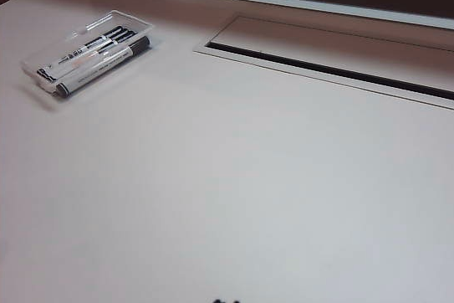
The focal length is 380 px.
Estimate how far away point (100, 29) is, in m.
0.59
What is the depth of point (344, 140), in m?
0.39
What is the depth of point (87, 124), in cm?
46.2
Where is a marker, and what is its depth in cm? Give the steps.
Position in the image: (73, 82)
Edges: (57, 91), (147, 38)
Apparent span = √((147 - 57)² + (91 - 38)²) = 104 px
Actual span ≈ 14.6 cm
Depth = focal length · actual span / apparent span = 380 · 14.6 / 104 = 53.3 cm
